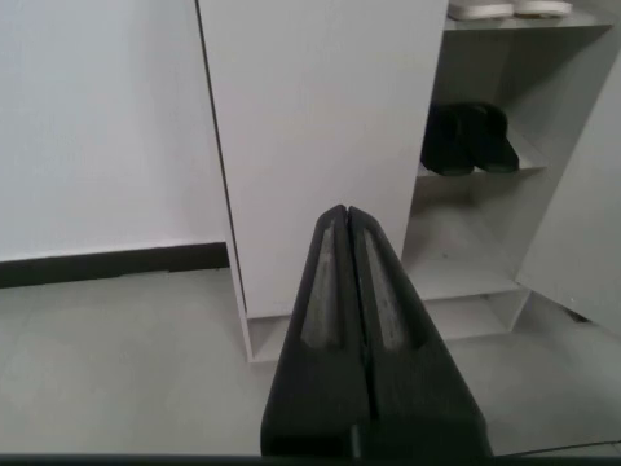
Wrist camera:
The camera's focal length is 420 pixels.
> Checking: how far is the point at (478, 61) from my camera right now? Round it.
31 in
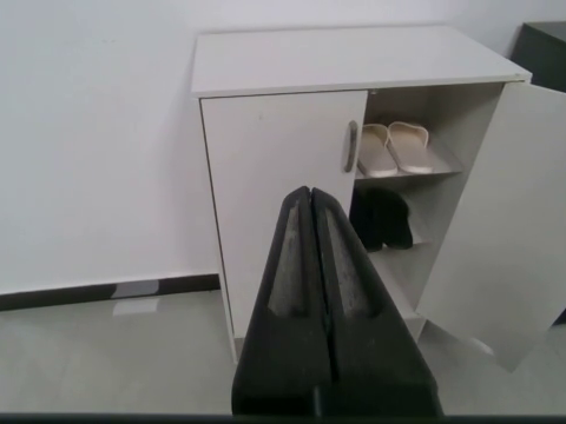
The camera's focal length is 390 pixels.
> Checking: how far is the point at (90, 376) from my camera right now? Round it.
41 in
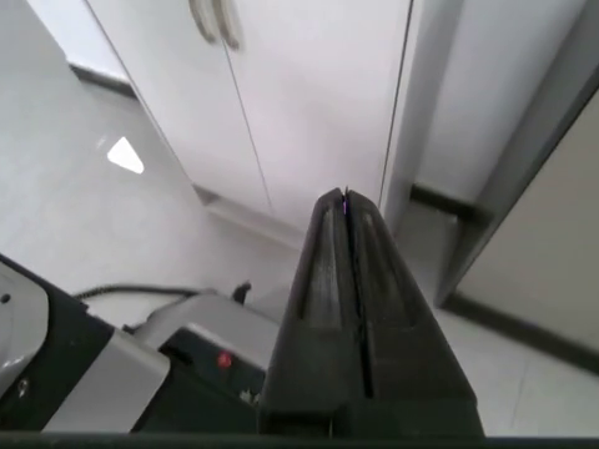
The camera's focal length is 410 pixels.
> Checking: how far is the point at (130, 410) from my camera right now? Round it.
9 in
